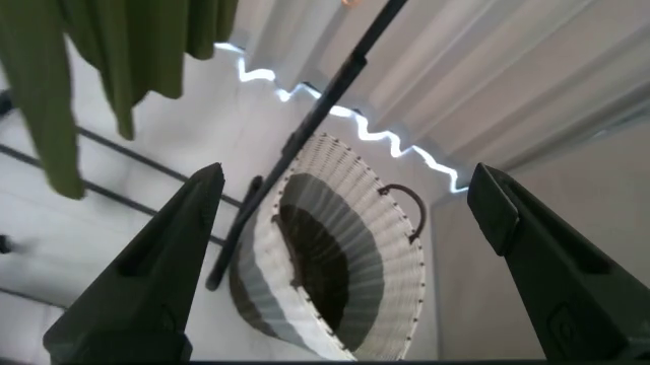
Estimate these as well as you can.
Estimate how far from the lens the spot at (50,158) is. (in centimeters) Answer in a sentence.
The depth of the spot at (50,158) is 50 cm.

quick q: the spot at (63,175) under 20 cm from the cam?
No

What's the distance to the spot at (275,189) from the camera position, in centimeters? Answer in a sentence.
In this image, the depth of the spot at (275,189) is roughly 67 cm.

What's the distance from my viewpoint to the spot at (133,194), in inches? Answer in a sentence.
From where the picture was taken, the spot at (133,194) is about 37 in away.

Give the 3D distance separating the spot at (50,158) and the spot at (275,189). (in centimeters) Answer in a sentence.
The 3D distance between the spot at (50,158) and the spot at (275,189) comes to 37 cm.

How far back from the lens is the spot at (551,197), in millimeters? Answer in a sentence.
The distance between the lens and the spot at (551,197) is 1098 mm.

